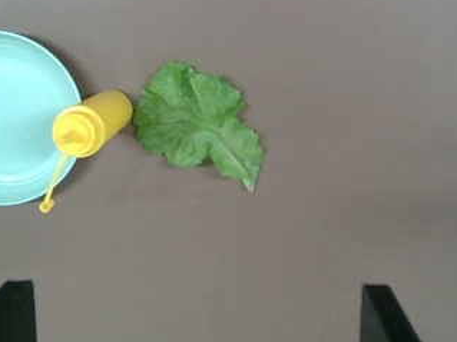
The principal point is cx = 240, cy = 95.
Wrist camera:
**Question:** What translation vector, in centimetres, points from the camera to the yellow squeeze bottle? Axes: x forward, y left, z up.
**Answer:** (48.5, 13.5, -2.6)

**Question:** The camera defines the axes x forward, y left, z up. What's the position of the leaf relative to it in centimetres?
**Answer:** (62.5, 6.0, -2.0)

